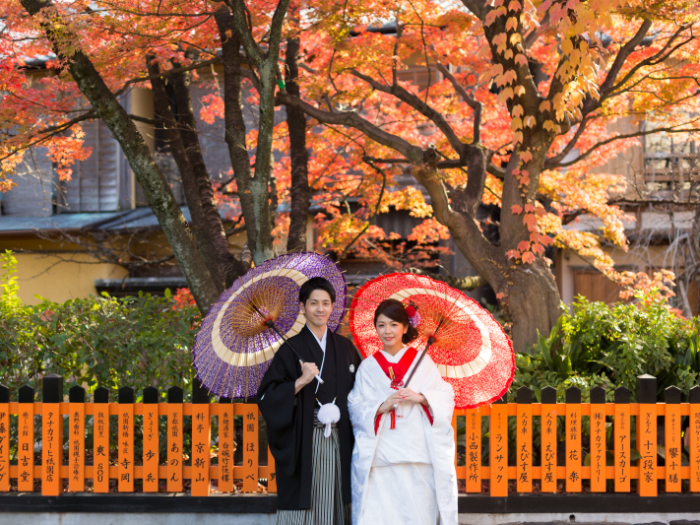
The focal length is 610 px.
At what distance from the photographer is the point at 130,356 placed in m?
4.95

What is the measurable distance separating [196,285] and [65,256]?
6.58 metres

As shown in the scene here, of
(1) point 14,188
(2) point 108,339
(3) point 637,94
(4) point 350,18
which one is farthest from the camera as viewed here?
(1) point 14,188

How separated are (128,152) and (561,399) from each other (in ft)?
13.2

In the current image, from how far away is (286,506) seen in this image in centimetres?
341

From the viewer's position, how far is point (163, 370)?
4932 millimetres

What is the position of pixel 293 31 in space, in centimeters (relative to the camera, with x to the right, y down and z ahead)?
(-61, -250, 660)

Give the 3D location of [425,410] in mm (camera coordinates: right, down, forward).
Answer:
(419, 815, 3358)

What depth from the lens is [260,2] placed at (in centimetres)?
627

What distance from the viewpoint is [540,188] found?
8165mm

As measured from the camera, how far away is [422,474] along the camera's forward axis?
3.37 metres

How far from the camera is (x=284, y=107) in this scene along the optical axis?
36.6 feet

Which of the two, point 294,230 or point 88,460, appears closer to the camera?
point 88,460

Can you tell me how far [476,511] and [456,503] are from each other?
3.26ft

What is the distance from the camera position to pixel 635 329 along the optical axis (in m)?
5.09

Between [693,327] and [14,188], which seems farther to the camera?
[14,188]

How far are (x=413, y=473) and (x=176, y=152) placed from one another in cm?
443

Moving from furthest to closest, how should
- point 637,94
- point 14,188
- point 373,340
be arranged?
point 14,188, point 637,94, point 373,340

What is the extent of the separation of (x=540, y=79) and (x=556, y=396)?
27.4 ft

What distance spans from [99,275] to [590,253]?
26.3ft

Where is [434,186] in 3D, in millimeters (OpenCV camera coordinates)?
(810, -724, 5813)

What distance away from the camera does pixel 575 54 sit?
15.4ft

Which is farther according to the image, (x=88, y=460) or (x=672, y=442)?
(x=88, y=460)
